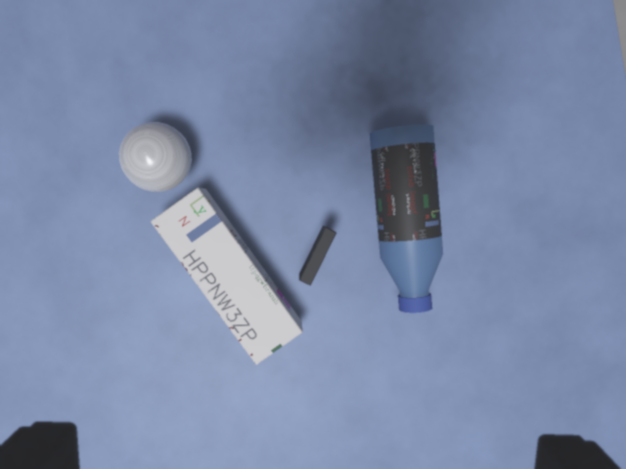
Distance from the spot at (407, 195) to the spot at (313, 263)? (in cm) 10 centimetres
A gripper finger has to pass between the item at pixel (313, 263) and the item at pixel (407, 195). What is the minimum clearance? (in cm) 4 centimetres
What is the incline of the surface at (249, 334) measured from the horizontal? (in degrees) 0°
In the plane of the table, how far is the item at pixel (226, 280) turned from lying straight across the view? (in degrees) 55°
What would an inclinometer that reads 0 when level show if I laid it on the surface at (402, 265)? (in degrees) 40°
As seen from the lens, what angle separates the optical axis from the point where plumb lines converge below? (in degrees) 4°
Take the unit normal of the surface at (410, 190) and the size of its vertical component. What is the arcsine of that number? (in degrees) 84°
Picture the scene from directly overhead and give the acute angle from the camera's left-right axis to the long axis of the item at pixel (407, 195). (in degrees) 85°
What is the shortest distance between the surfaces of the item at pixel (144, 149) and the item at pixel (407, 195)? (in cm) 16 centimetres
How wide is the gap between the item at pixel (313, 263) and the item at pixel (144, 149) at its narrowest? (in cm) 13 centimetres
